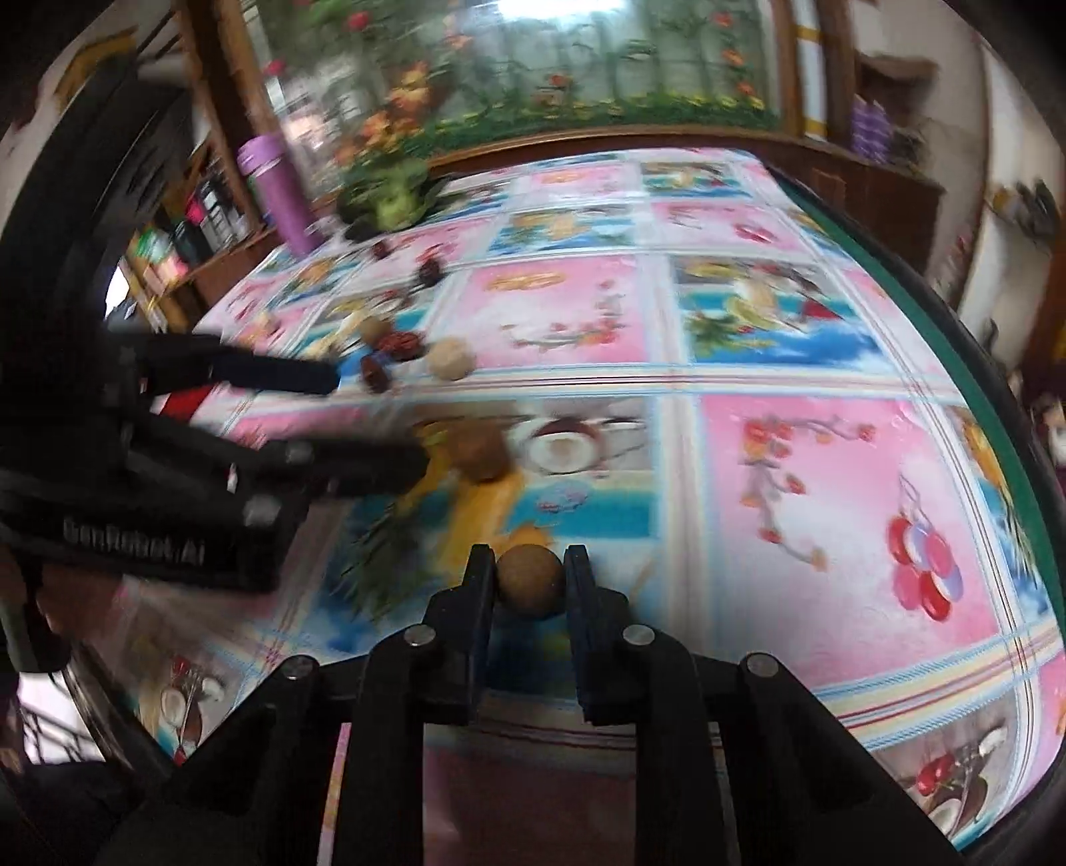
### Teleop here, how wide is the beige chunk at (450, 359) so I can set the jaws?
24 mm.

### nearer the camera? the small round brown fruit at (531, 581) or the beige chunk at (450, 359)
The small round brown fruit.

